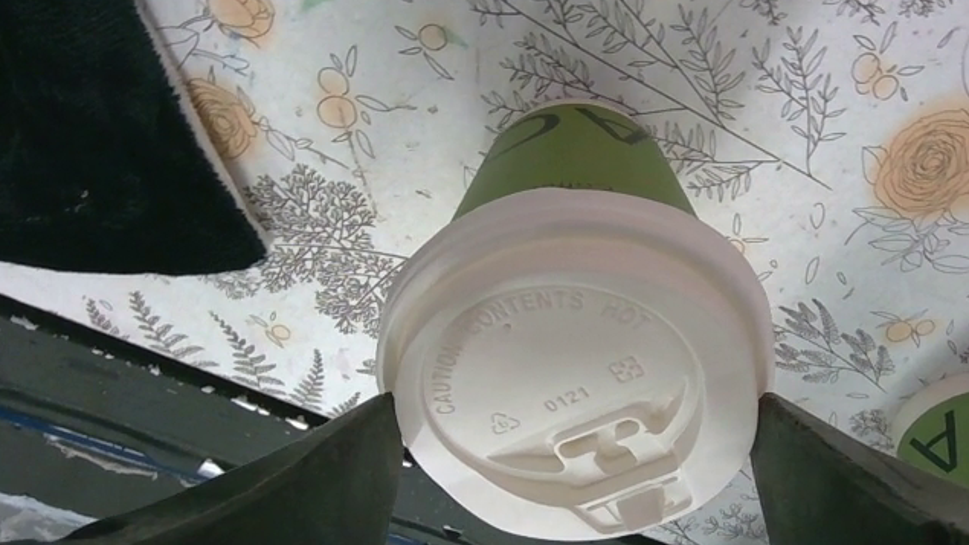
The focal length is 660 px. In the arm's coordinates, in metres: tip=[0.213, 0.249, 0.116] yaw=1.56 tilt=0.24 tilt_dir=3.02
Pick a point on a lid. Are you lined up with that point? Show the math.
Lid: pixel (574, 388)
Where the gripper would land: (574, 407)
Gap right in the picture ≈ 0.000 m
Gap up in the picture ≈ 0.012 m
Picture right, in the arm's axes = (cos(yaw), sin(yaw)) = (cos(1.56), sin(1.56)) = (0.011, 1.000)
Picture up, in the arm's axes = (-sin(yaw), cos(yaw)) = (-1.000, 0.011)
Move = gap right × picture right + gap up × picture up = 0.000 × (0.011, 1.000) + 0.012 × (-1.000, 0.011) = (-0.012, 0.000) m
New position = tip + move = (0.213, 0.249) + (-0.012, 0.000) = (0.201, 0.249) m
Length of the move = √((-0.012)² + 0.000²) = 0.012 m
Lined up (within 0.02 m)? 0.012 < 0.02, so yes
